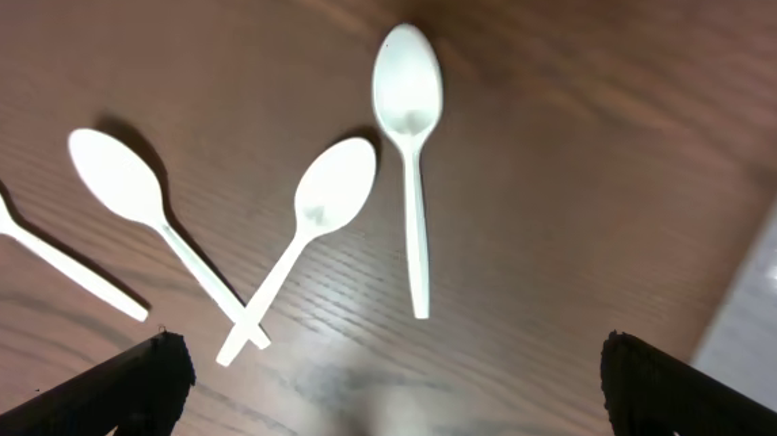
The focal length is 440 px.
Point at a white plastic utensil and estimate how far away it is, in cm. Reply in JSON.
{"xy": [406, 79], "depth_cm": 24.2}
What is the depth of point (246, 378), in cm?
28.6
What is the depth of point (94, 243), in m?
0.279
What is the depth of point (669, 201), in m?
0.252
